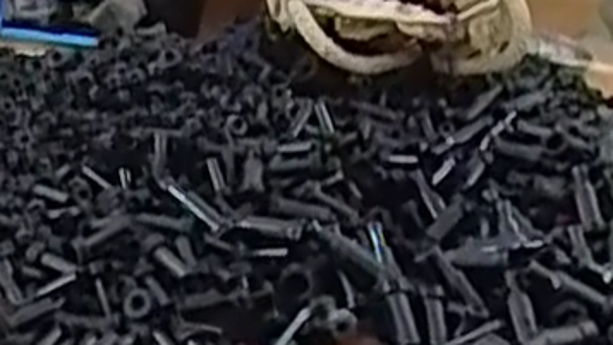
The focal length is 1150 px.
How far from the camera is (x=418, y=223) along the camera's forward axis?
2.933 ft

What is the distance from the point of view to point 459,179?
925mm

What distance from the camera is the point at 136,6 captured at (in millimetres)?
1154

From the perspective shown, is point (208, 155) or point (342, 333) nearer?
point (342, 333)

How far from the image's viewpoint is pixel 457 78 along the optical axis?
3.551 ft

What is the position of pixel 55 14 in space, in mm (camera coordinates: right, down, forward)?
(-253, -159, 1139)

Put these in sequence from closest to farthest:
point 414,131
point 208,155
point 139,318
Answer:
1. point 139,318
2. point 208,155
3. point 414,131

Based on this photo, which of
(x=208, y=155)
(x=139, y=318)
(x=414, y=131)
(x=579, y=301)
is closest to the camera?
(x=139, y=318)

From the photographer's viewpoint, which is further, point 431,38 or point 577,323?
point 431,38

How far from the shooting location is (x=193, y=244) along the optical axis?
74.4cm

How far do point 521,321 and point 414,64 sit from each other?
39.8cm

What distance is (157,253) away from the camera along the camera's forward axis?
2.377 ft

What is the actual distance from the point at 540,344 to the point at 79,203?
30.8 centimetres

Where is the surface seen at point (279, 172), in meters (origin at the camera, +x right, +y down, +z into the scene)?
(-0.021, 0.000, 0.859)

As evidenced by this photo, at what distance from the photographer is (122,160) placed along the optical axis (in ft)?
2.739

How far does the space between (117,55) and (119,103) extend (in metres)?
0.072

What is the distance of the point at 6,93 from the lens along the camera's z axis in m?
0.895

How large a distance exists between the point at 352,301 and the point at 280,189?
11.7 cm

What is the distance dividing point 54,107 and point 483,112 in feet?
1.204

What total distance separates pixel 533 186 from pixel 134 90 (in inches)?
12.62

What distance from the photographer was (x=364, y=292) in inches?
30.64

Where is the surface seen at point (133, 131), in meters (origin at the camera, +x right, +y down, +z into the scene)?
(-0.131, -0.031, 0.861)
